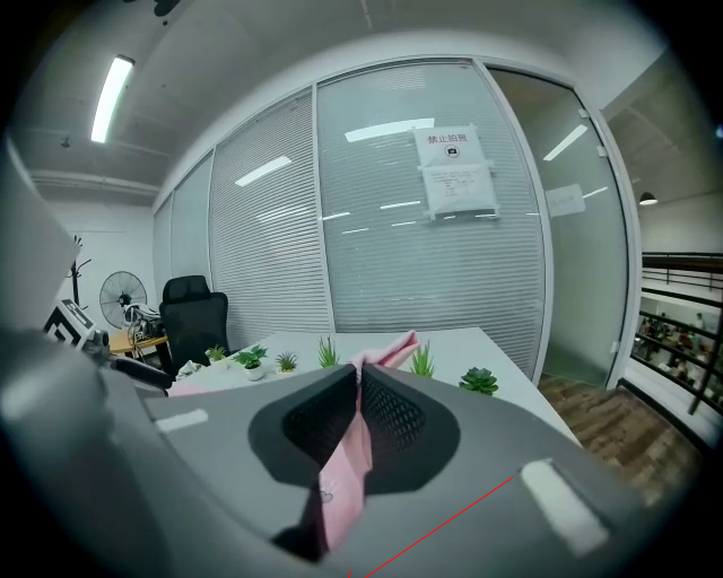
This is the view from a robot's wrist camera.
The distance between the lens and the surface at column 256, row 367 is 43.3 cm.
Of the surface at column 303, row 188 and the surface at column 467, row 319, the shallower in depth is the surface at column 467, row 319.
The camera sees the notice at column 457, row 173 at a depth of 64.0 cm.
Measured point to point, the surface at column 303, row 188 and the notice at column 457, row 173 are 78.8 cm apart.
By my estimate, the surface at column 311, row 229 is 86.5 cm from the camera.
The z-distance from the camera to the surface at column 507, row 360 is 36.5 cm.
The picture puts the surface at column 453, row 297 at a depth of 71.9 cm.
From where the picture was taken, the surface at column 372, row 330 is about 83.9 cm away.
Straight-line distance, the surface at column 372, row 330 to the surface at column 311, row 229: 61.7 cm.
